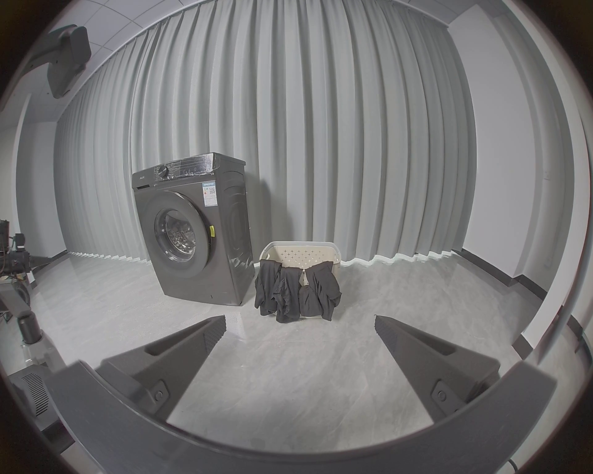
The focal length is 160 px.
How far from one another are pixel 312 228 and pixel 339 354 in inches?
36.97

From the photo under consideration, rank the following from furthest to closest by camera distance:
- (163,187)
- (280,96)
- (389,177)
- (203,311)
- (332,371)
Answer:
(389,177) > (280,96) > (203,311) > (163,187) > (332,371)

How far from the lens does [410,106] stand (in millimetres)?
940

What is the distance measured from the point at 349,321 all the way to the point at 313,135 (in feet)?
4.11

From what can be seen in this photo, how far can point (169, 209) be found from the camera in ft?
2.27

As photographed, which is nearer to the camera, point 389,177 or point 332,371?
point 332,371

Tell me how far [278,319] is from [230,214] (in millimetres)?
594

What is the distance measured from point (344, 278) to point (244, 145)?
1233 mm

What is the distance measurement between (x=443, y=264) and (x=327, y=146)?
5.031 ft

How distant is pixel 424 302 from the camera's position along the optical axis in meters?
0.82

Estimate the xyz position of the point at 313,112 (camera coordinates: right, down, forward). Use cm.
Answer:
(12.9, -92.9, 101.4)

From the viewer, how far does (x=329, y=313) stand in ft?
2.24

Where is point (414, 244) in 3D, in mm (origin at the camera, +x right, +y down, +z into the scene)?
(1108, 73, 1313)

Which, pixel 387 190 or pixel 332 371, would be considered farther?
pixel 387 190

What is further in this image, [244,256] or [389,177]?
[389,177]

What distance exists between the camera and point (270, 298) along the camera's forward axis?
0.71 m

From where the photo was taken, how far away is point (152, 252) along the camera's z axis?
2.459 feet

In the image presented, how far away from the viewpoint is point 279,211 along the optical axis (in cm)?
124.2

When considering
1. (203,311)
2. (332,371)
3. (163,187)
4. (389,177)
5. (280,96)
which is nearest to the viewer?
(332,371)

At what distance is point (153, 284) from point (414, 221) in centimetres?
233.5

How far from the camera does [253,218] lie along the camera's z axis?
1.24 meters

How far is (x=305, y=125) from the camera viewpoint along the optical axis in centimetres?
100.2

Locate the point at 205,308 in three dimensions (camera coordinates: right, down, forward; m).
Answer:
(-0.564, 0.439, 0.862)
